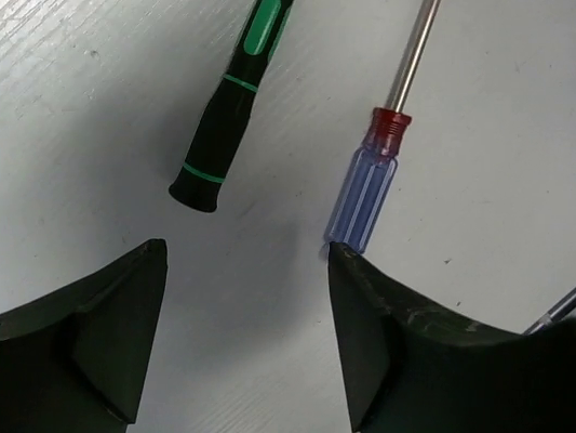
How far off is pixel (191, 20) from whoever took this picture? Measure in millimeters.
It's about 140 mm away.
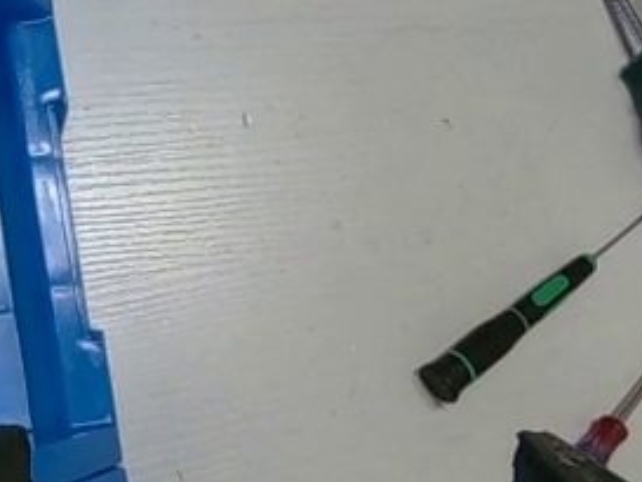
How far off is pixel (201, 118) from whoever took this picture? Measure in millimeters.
It's about 362 mm away.
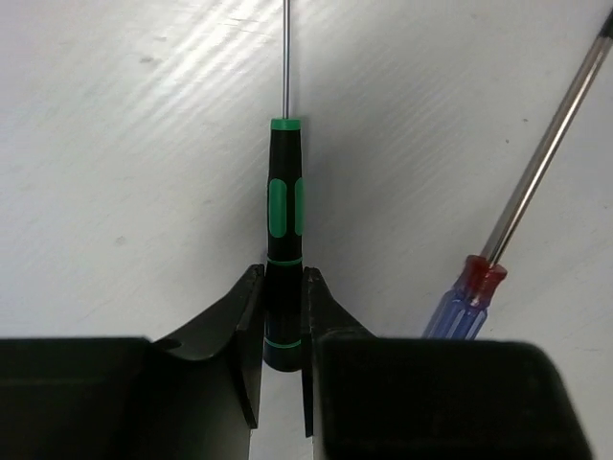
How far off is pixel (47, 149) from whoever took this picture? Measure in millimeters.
It's about 136 mm away.
